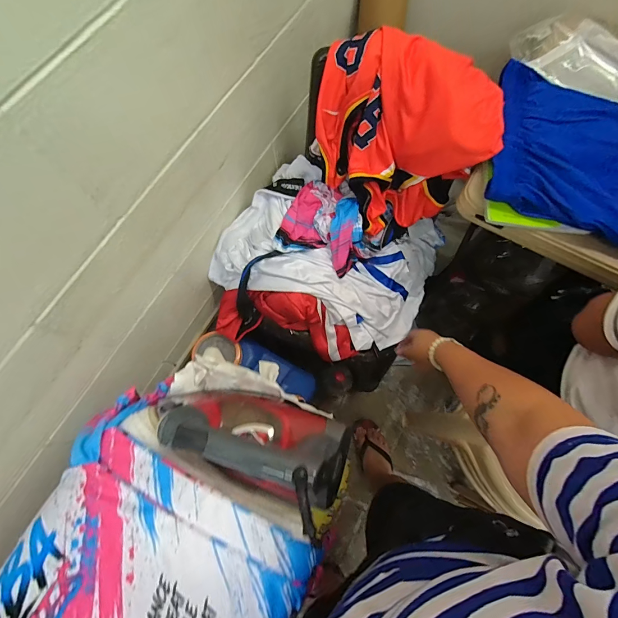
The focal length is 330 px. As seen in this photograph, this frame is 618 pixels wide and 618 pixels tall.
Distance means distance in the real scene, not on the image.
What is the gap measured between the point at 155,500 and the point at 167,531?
4.1cm

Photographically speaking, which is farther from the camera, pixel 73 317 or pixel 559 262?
pixel 559 262

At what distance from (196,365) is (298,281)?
0.962ft

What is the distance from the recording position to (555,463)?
25.6cm

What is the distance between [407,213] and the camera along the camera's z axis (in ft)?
2.502

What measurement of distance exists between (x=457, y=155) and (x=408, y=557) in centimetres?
63.5

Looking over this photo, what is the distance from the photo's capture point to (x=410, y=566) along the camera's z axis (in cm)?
33.4

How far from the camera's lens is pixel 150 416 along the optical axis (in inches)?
20.18

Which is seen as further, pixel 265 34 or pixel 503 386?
pixel 265 34

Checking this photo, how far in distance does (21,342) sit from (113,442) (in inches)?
7.68

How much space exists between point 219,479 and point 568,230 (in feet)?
2.315

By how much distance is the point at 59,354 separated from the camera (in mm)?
564

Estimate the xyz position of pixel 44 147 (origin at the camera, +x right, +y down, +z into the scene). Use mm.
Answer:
(-307, -188, 388)

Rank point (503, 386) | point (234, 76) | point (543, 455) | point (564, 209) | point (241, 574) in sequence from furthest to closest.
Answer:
point (234, 76), point (564, 209), point (241, 574), point (503, 386), point (543, 455)

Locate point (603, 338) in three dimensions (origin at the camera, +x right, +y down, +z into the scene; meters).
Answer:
(0.420, 0.041, 0.467)

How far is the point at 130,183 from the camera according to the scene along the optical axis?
20.69 inches

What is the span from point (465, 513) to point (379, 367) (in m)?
0.529

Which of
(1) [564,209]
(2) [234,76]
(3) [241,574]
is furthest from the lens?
(2) [234,76]

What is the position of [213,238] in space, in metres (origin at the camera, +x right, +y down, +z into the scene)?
(-0.230, -0.170, 0.799)

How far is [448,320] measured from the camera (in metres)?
1.282

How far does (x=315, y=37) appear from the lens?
2.520ft

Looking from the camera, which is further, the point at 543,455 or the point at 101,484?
the point at 101,484

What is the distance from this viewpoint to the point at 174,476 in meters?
0.458
